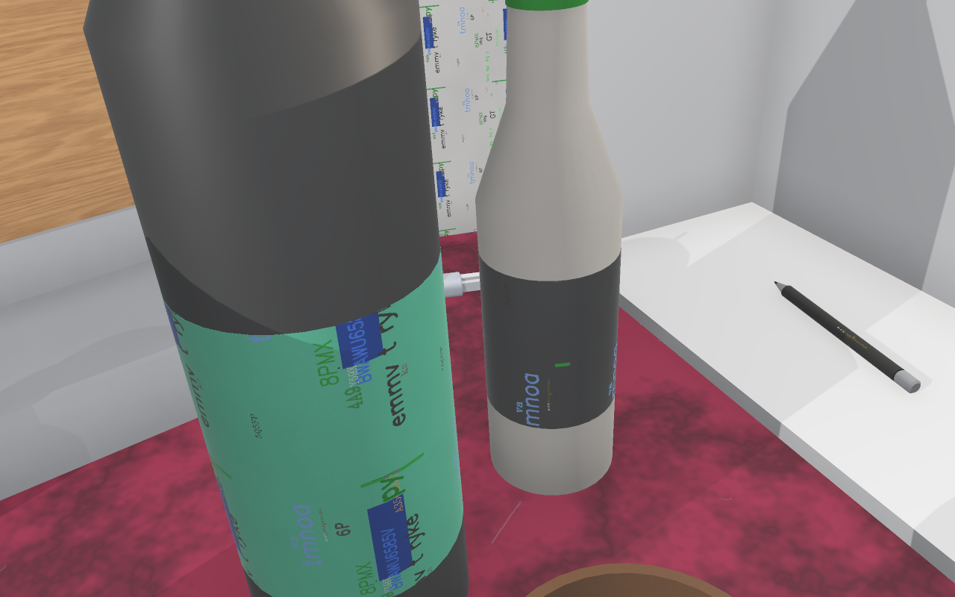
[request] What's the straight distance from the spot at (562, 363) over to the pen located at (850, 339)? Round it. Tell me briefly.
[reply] It comes to 0.20 m.
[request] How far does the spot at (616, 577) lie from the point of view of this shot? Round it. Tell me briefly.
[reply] Approximately 0.20 m.
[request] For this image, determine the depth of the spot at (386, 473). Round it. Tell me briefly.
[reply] The depth is 0.26 m.
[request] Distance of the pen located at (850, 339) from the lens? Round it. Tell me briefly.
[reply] About 0.44 m from the camera.
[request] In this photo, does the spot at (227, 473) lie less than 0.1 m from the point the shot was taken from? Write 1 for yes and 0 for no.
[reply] 0
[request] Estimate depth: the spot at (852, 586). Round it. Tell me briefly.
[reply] The spot at (852, 586) sits about 0.33 m away.
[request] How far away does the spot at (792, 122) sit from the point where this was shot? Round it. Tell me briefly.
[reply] The camera is 0.55 m from the spot at (792, 122).
